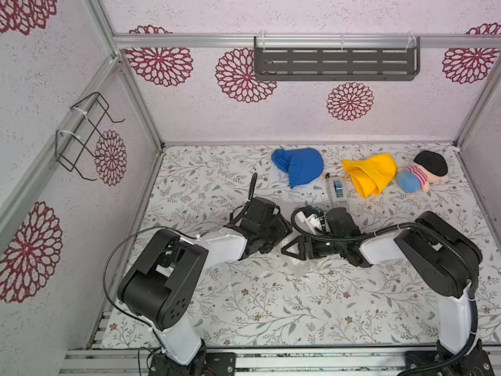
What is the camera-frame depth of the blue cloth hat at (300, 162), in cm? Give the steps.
Edge pixels: (281, 169), (319, 154)
Real size: about 15.5 cm
Size in pixels = sqrt((319 - 281)^2 + (169 - 154)^2) = 41 px
Focal length: about 320 px
Depth = focal length * real size / size in pixels = 320 * 15.5 / 41 = 121.0 cm
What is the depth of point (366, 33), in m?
0.949
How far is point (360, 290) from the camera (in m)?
0.880
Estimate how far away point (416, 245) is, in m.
0.551
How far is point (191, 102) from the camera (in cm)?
113.2
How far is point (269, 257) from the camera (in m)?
0.939
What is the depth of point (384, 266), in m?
0.926
